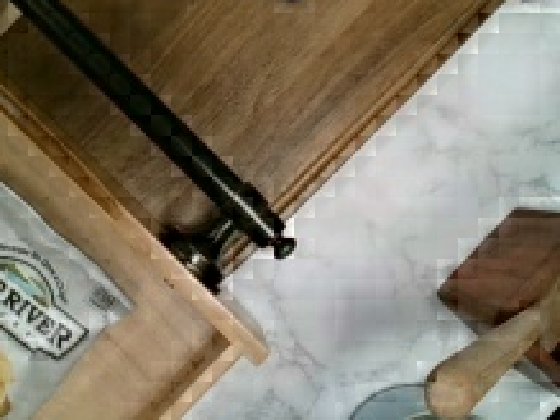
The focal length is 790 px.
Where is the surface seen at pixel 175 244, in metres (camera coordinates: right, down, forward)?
(-0.060, 0.020, 0.452)

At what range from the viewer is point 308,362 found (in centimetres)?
56.0

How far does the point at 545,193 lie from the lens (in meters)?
0.567

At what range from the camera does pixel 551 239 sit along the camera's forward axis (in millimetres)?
472

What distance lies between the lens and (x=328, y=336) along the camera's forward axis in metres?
0.561

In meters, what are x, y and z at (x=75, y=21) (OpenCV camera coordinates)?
(-0.120, -0.111, 0.459)

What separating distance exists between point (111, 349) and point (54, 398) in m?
0.048

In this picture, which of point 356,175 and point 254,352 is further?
point 356,175

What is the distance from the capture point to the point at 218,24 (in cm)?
53.1

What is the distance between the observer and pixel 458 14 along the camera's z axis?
1.779 feet

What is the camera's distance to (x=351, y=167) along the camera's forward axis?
0.557 m

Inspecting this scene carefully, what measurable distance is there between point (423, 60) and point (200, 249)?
211 mm

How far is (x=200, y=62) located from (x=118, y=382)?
220mm

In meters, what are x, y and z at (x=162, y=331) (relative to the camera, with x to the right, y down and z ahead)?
(-0.078, 0.080, 0.521)

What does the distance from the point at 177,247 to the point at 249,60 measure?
6.02 inches

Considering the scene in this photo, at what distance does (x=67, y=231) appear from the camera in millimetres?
508

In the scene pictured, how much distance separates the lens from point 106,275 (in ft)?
1.644

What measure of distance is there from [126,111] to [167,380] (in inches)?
7.15

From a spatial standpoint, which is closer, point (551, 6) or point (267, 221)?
point (267, 221)

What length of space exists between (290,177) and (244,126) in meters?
0.047
